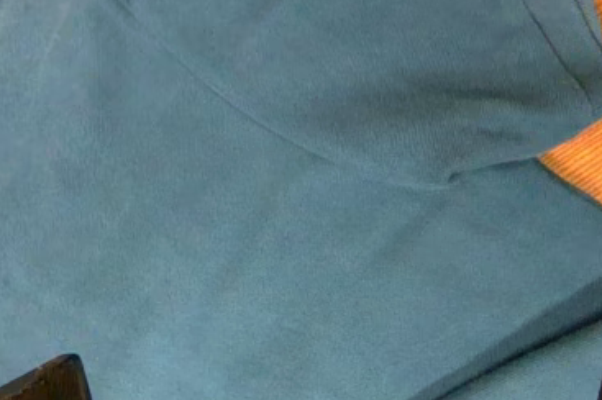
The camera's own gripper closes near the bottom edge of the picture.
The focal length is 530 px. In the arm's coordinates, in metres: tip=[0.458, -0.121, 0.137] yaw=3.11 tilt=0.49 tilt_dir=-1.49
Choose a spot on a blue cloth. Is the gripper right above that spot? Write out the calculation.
Blue cloth: pixel (199, 125)
Where the gripper would land: (376, 286)
Gap right in the image ≈ -0.083 m
Gap up in the image ≈ 0.073 m
Image right, in the arm's axes = (cos(yaw), sin(yaw)) = (cos(3.11), sin(3.11)) = (-1.000, 0.032)
Image up, in the arm's axes = (-sin(yaw), cos(yaw)) = (-0.032, -1.000)
Move = gap right * image right + gap up * image up = -0.083 * (-1.000, 0.032) + 0.073 * (-0.032, -1.000) = (0.081, -0.076) m
Target = tip + move = (0.458, -0.121) + (0.081, -0.076) = (0.539, -0.197) m
Distance to move = sqrt(0.081^2 + (-0.076)^2) = 0.111 m
Lined up (within 0.02 m)? 0.111 >= 0.02, so no
